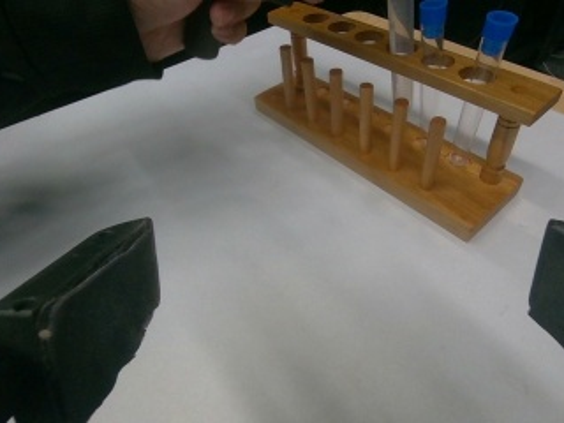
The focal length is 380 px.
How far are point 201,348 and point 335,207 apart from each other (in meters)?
0.136

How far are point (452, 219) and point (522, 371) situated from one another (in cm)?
9.8

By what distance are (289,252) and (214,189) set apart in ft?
0.304

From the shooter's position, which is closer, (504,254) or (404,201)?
(504,254)

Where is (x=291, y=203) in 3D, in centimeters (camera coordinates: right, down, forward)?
(0.8, -0.6, 29.4)

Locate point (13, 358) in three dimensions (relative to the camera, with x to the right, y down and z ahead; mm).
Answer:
(-39, 21, 58)

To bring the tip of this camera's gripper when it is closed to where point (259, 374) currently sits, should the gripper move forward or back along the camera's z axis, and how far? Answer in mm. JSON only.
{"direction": "forward", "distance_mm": 97}

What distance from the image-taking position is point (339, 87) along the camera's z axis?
283mm

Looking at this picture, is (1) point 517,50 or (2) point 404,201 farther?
(1) point 517,50

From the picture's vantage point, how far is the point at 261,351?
218 mm

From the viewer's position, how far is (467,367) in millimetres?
198

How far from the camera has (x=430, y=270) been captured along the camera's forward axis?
0.240m

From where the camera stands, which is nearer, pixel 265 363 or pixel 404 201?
pixel 265 363

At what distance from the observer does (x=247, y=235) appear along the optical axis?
0.278 m

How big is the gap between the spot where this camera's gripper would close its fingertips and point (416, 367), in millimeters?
130

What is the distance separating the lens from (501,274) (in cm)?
23.2

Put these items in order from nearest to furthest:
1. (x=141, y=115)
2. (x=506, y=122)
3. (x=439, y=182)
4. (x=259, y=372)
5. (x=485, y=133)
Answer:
(x=259, y=372), (x=506, y=122), (x=439, y=182), (x=485, y=133), (x=141, y=115)

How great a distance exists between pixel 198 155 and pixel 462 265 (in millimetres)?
236

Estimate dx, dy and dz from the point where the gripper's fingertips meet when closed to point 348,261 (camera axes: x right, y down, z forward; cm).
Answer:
(2.9, 2.5, 14.1)

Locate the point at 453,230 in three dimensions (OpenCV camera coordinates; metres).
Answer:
(0.117, 0.013, 0.253)

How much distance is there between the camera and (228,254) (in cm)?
26.8

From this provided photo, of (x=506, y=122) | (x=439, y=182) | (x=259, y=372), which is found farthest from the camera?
(x=439, y=182)

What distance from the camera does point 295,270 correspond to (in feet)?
0.828

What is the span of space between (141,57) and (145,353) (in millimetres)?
178

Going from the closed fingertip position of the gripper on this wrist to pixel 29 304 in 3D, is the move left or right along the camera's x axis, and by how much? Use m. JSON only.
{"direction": "left", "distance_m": 0.053}

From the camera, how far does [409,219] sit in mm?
270

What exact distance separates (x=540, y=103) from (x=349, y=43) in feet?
0.454
